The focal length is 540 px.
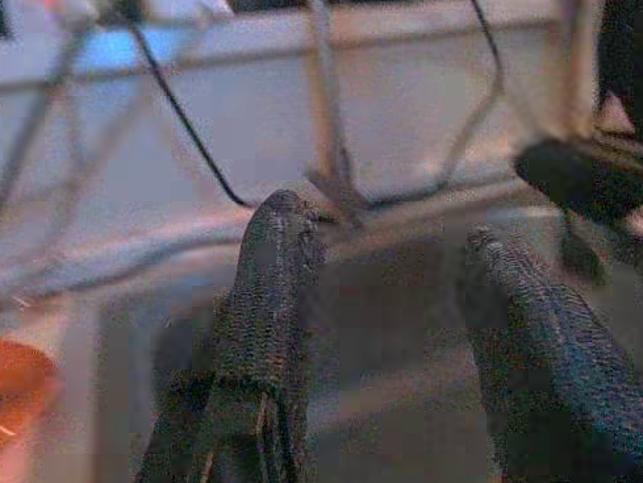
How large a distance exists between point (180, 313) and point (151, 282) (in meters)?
0.08

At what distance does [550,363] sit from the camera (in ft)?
0.21

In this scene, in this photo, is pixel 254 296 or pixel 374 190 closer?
pixel 254 296

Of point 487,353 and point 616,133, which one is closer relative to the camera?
point 487,353

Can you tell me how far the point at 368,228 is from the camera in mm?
579

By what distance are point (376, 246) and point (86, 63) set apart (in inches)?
12.62

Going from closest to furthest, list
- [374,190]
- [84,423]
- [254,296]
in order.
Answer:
1. [254,296]
2. [84,423]
3. [374,190]

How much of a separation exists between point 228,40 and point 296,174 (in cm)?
15.7

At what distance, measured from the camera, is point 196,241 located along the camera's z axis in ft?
1.82

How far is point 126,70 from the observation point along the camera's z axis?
0.49 meters

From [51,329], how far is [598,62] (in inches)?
24.05

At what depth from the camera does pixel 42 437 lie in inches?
12.23

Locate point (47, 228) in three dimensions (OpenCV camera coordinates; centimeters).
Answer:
(-25.6, -1.2, 50.3)

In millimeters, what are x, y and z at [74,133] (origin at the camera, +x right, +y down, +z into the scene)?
(-224, -98, 484)

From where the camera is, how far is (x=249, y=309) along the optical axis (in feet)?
0.23

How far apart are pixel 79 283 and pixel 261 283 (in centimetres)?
49.9

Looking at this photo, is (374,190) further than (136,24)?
Yes

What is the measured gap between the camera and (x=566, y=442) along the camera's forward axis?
0.198 ft

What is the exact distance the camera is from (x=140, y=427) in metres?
0.30

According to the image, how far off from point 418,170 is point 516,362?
0.60 m

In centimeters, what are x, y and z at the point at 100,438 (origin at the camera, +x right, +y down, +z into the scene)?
(-12.2, 10.9, 29.9)

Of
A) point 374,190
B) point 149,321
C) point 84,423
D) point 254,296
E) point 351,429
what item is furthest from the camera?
point 374,190

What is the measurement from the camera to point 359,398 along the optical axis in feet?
1.81
